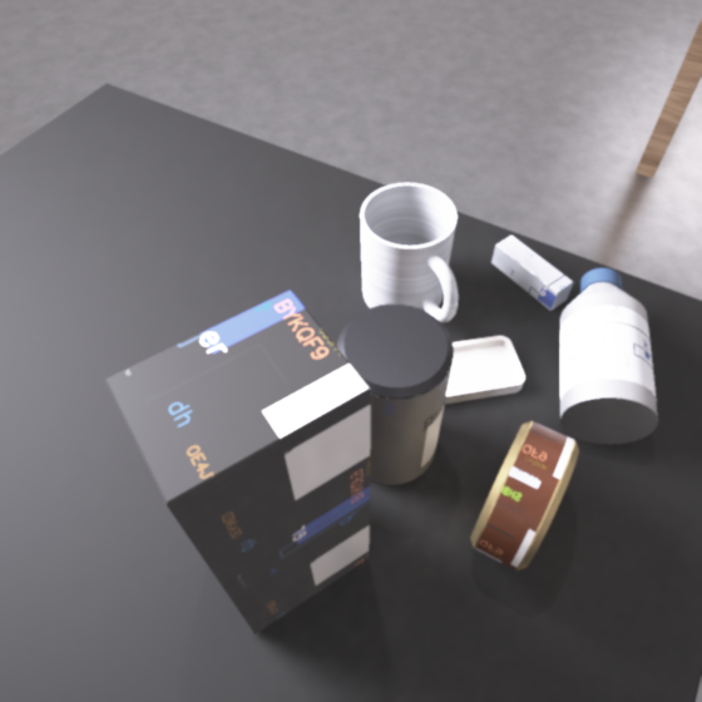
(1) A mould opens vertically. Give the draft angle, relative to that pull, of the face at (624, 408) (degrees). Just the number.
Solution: 0
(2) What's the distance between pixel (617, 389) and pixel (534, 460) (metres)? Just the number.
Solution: 0.096
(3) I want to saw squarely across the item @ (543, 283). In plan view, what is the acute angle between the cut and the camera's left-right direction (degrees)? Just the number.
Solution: 35
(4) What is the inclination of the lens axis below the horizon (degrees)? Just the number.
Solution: 54
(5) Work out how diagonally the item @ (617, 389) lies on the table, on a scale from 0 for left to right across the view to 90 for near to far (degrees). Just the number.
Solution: 79
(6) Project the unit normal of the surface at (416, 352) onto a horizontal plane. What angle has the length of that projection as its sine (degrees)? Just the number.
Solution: 0
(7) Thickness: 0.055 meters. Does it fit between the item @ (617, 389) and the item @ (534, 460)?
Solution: No
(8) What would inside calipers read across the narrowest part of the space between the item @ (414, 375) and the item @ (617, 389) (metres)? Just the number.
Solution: 0.085
